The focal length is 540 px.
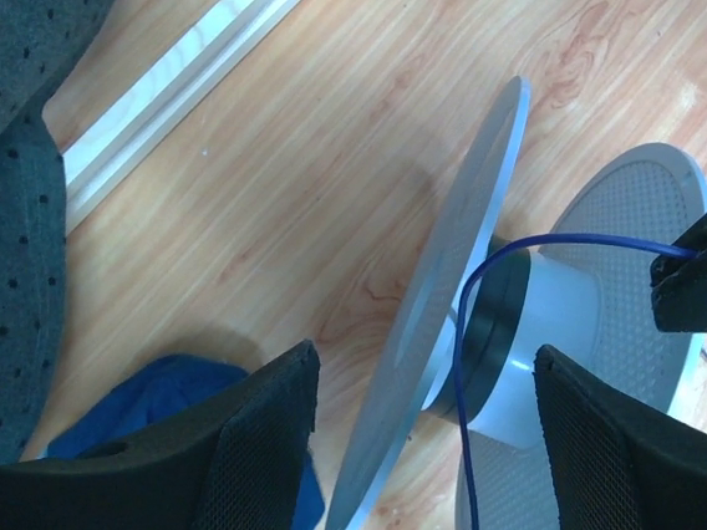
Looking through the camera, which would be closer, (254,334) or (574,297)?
(574,297)

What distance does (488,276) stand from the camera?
19.4 centimetres

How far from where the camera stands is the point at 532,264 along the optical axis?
0.656 ft

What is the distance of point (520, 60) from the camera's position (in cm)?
33.9

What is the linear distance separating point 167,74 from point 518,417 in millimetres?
244

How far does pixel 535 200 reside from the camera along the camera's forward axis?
33.2 cm

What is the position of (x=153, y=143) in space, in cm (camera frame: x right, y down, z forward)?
(-11.4, -7.0, 33.0)

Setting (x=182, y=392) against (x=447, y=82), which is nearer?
(x=182, y=392)

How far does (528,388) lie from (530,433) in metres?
0.02

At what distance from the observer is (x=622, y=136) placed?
0.33 m

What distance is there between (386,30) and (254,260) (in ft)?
0.54

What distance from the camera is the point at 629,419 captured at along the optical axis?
84 mm

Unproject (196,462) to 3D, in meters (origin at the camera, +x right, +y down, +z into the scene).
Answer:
(-0.021, 0.027, 0.075)

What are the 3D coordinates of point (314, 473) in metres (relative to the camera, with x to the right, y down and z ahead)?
(-0.022, 0.122, 0.317)

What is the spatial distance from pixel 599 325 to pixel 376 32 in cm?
24.1

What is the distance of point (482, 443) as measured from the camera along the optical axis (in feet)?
0.81

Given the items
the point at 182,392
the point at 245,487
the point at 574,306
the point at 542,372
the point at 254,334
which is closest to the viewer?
the point at 245,487

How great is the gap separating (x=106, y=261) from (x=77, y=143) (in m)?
0.07

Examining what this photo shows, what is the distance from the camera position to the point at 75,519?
0.05m

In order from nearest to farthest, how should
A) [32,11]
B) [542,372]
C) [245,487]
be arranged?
1. [245,487]
2. [542,372]
3. [32,11]

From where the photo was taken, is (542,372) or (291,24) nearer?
(542,372)

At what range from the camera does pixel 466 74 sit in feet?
1.11

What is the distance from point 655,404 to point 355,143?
245mm
